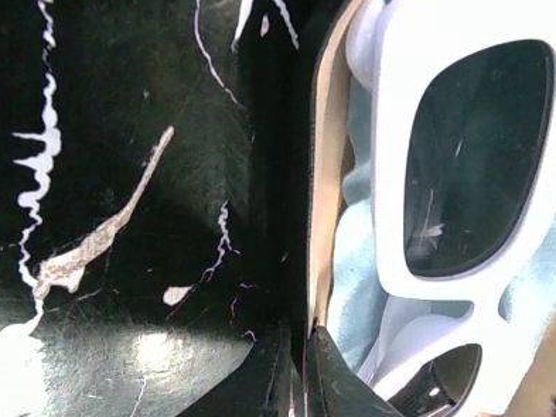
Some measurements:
What's the camera's distance to the spot at (x=416, y=231)? (Unit: m) Roughly 0.123 m.
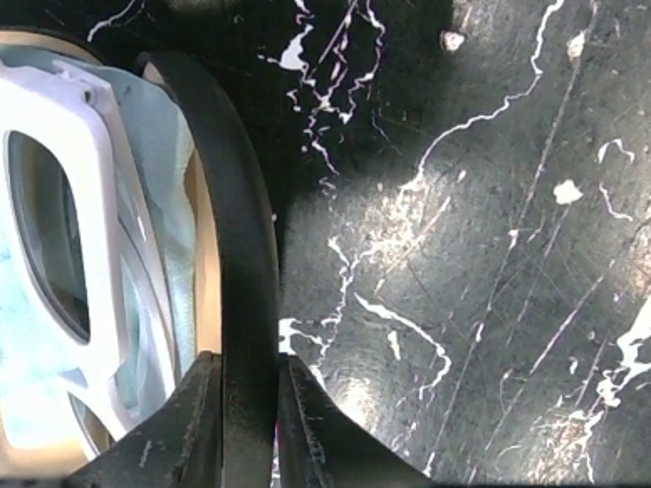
What's the camera's distance to the spot at (x=599, y=326)? (Unit: m) Roughly 0.191 m.
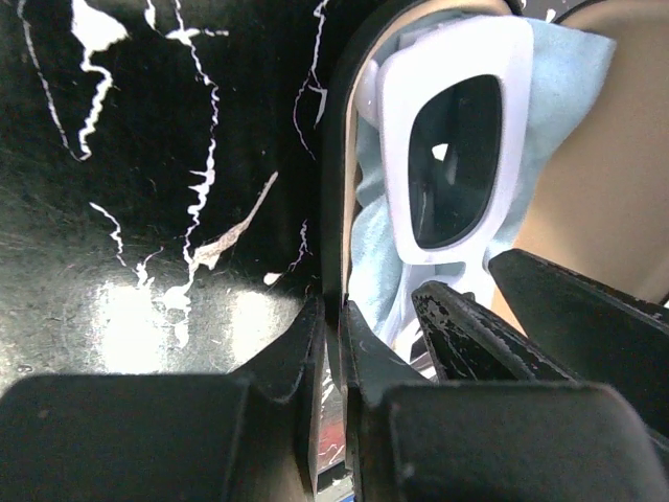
What's the camera's distance to the spot at (x=243, y=108)? (Unit: m) Roughly 0.094 m.
